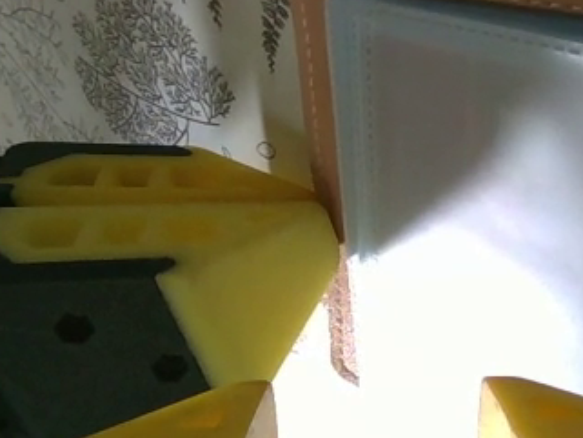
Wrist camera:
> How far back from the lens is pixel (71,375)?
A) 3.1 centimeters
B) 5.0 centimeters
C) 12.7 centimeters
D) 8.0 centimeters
C
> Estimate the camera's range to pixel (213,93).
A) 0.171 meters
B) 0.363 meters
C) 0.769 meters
A
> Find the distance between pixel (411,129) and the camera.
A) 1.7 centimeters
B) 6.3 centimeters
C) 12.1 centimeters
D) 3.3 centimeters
C
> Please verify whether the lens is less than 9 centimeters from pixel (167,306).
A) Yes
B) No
B
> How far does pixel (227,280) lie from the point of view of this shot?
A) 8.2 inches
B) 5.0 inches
B
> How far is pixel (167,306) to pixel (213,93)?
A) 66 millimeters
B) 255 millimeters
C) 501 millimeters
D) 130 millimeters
A
